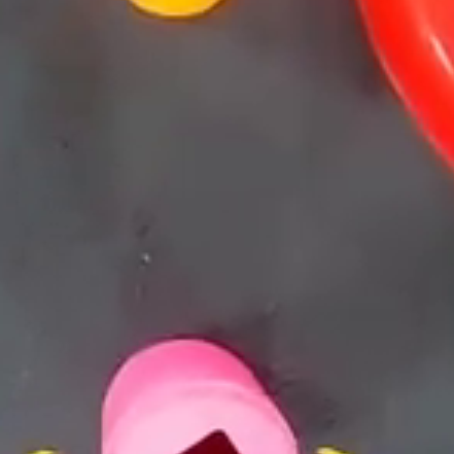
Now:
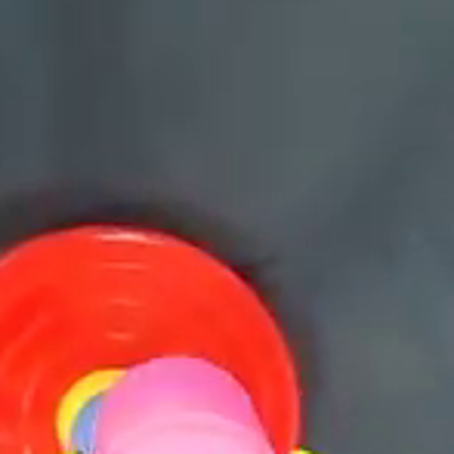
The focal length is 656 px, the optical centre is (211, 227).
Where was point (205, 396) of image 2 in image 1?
moved
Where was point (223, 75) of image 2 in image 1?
out of view
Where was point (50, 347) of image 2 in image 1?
out of view
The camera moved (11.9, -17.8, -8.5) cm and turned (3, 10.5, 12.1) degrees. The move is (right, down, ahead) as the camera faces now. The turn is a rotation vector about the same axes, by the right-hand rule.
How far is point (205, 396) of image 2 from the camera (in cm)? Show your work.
Same point in image 1: it moved, so can't triangulate
Depth: about 12.1 cm
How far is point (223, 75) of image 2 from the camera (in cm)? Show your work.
Same point in image 1: out of view, so can't triangulate
Depth: about 32.6 cm
